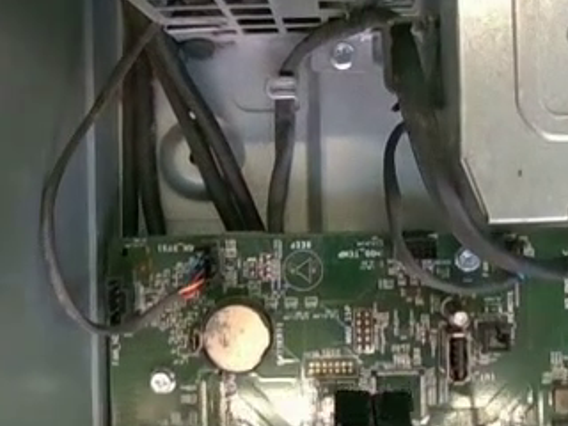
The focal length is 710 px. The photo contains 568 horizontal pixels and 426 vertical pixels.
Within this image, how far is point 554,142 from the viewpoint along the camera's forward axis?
0.13 meters

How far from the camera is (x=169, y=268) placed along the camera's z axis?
0.725ft

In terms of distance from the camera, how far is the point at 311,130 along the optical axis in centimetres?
23.0

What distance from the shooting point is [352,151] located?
22.8 centimetres

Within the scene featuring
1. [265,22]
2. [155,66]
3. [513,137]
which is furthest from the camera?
[155,66]

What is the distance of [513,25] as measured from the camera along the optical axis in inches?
5.12

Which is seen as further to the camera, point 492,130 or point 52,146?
point 52,146

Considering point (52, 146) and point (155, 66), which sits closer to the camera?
point (52, 146)

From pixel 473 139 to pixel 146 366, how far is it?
13.5cm

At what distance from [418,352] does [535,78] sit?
111 millimetres

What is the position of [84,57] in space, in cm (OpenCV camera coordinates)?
(-5.9, -4.6, 20.9)

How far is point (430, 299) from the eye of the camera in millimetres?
216

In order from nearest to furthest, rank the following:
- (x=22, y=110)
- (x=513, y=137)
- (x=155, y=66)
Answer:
1. (x=513, y=137)
2. (x=22, y=110)
3. (x=155, y=66)

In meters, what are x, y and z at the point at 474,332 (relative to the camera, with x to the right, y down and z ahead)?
(0.059, 0.036, 0.216)

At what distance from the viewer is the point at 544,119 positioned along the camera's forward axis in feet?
0.43

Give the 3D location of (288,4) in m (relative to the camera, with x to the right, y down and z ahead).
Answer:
(0.001, -0.054, 0.179)

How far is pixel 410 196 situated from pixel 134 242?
8.8 cm

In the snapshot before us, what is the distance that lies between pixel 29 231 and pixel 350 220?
100 mm

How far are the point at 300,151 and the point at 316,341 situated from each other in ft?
0.20

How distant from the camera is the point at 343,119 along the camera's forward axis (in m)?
0.23

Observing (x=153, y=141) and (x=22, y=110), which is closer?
(x=22, y=110)

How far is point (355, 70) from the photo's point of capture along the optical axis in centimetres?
22.5
